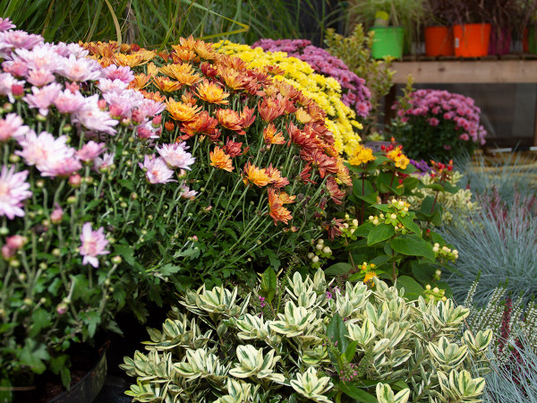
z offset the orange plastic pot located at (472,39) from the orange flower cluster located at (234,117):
1.29 meters
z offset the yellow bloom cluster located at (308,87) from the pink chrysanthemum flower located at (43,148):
0.56 meters
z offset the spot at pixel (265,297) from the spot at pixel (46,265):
0.22 meters
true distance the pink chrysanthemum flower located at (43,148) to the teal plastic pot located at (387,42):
1.70 meters
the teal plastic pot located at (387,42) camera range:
2.28 meters
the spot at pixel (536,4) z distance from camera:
2.16 meters
